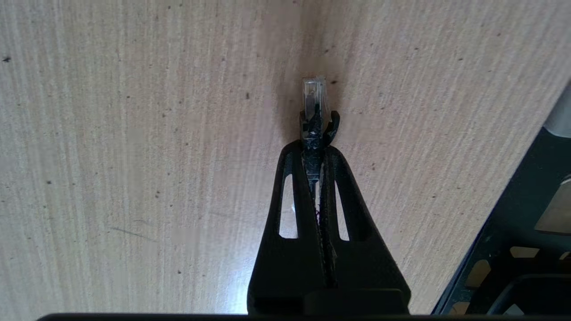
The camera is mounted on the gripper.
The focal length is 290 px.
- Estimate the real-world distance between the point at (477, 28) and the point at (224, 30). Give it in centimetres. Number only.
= 9.5
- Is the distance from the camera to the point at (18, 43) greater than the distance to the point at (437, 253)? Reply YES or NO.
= NO
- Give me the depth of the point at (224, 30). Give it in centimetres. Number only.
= 10.7
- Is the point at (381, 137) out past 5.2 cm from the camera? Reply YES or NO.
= YES
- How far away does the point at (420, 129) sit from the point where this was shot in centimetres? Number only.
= 12.7
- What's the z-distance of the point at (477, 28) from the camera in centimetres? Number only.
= 10.8
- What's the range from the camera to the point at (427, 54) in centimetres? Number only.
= 11.2
